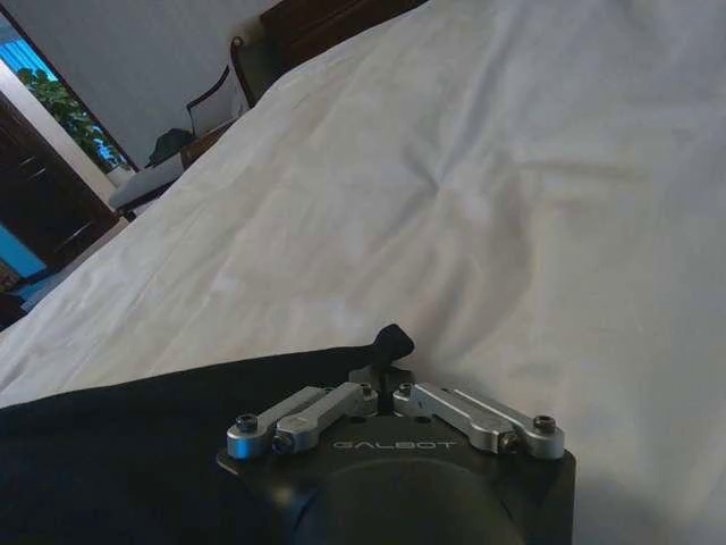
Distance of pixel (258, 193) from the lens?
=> 54.8 centimeters.
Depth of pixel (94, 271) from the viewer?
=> 65.0 centimeters.
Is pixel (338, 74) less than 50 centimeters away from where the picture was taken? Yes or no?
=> No.
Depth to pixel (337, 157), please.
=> 50.7 centimeters.
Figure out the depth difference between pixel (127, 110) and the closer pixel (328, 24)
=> 118.7 centimeters.
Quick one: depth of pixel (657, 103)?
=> 28.4 centimeters.
